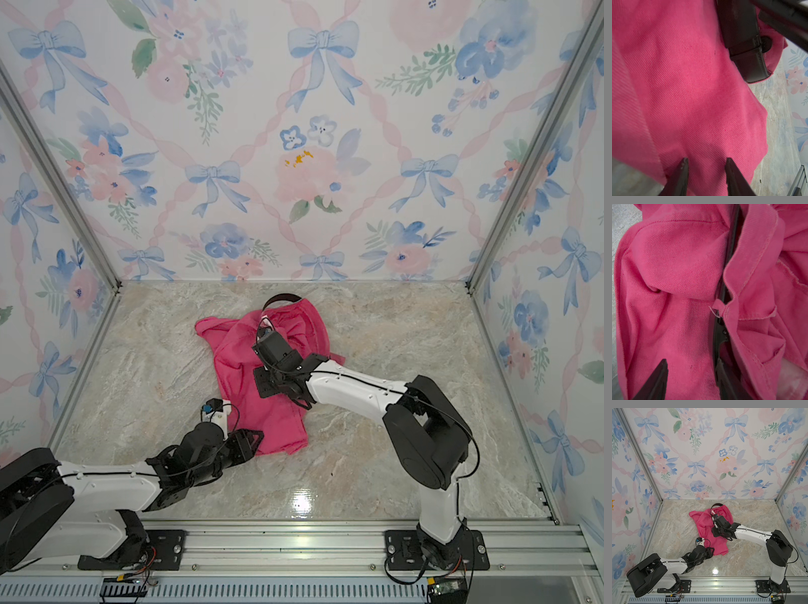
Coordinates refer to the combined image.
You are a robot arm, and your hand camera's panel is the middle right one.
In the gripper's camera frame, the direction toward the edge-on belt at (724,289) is up.
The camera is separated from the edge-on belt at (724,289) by 0.09 m.
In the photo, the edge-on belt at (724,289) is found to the right of the gripper.
